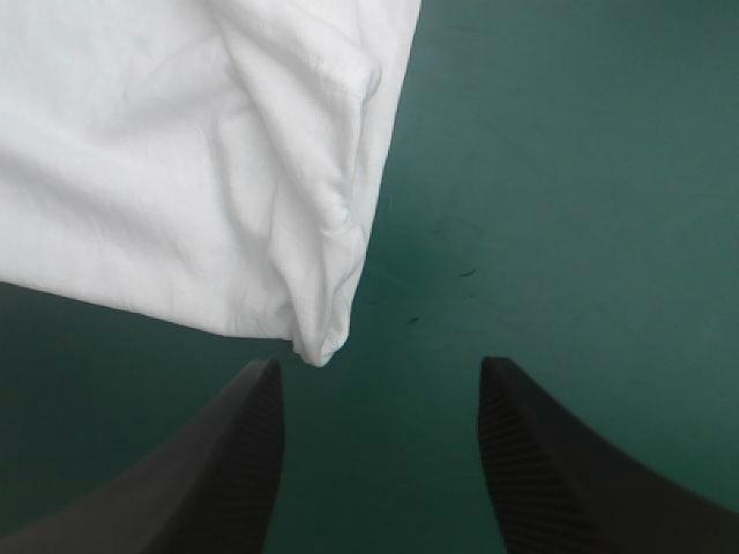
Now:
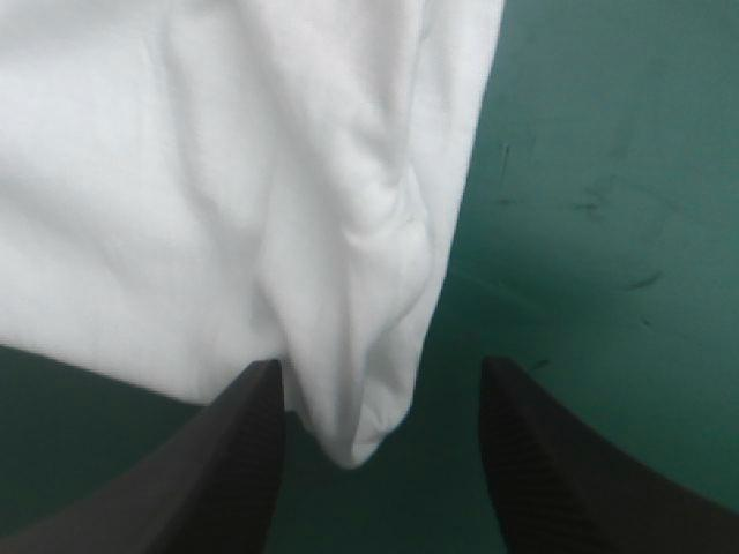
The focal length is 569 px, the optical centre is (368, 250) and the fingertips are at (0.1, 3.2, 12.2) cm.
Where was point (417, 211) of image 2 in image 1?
[357, 221]
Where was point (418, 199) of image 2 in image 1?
[356, 215]
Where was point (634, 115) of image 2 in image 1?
[459, 182]
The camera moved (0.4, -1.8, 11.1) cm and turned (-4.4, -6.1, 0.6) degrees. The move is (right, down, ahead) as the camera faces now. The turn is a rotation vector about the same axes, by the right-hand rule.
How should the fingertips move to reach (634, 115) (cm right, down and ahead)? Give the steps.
Same point in image 1: (459, 182)
Lens distortion: small
Corrected for the turn = (459, 182) rotated by (4.4, 6.1, -0.6) degrees = (523, 134)
Parallax in x = 523 - 634 = -111 px
Pixels from centre = 523 - 368 = 155 px
Depth = (focal length × move right - pixels from centre × move ahead) / parallax = (569 × 0.4 - 155 × 11.1) / (-111) = (227.6 - 1720.5) / (-111) = -1492.9 / (-111) = 13.4 cm
Right of the camera = (x - centre x) × depth / focal length = (634 - 368) × 13.4 / 569 = 6.3 cm
Down from the camera = (y - centre y) × depth / focal length = (115 - 250) × 13.4 / 569 = -3.2 cm
Offset = (right, down, depth) - fingertips = (6.3, -3.2, 13.4) - (0.1, 3.2, 12.2) = (6.2, -6.4, 1.2) cm
If I closed now, would that point be between the fingertips? no
